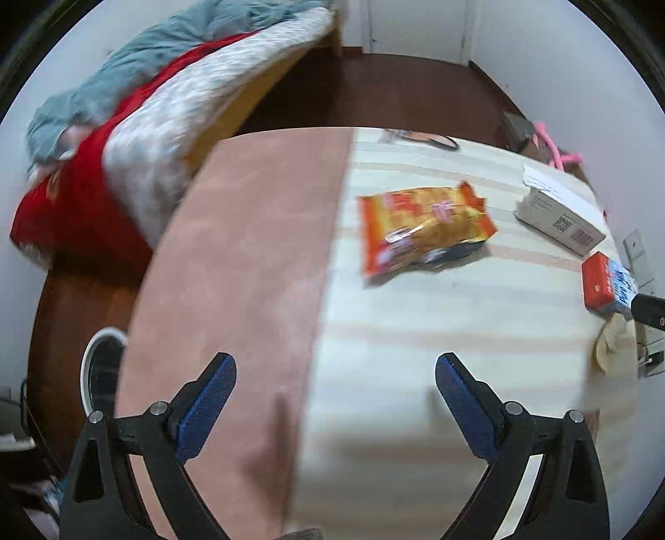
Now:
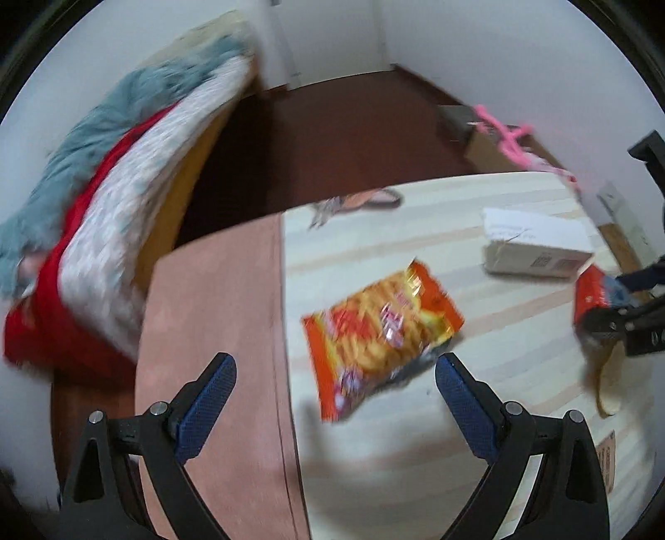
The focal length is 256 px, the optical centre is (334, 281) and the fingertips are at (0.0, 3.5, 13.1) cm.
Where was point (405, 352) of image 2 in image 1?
[447, 235]
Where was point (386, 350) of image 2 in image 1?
[434, 225]
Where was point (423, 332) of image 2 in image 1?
[465, 222]
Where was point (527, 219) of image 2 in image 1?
[557, 186]
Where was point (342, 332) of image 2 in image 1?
[395, 209]
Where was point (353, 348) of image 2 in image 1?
[404, 219]
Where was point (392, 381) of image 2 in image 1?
[428, 264]
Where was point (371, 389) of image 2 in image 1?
[411, 260]
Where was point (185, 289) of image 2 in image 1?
[246, 163]
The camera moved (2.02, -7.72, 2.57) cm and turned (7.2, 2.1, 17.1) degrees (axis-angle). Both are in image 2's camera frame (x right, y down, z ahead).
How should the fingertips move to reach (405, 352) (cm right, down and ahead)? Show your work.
Match in image 1: (447, 235)
Lens distortion: too large to triangulate
Depth ≈ 14.8 cm
Right of the camera ≈ 4.3 cm
Down from the camera ≈ 4.3 cm
Offset = (right, down, depth) - fingertips = (4.3, 4.3, 14.8) - (0.0, 3.5, 13.1) = (4.3, 0.8, 1.7) cm
If I closed now, would that point be between the fingertips? maybe
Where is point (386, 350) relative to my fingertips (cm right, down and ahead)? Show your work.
Match in image 1: (434, 225)
Lens distortion: too large to triangulate
Depth ≈ 14.7 cm
Right of the camera ≈ 3.1 cm
Down from the camera ≈ 4.2 cm
Offset = (right, down, depth) - fingertips = (3.1, 4.2, 14.7) - (0.0, 3.5, 13.1) = (3.1, 0.7, 1.6) cm
If I closed now, would that point be between the fingertips? maybe
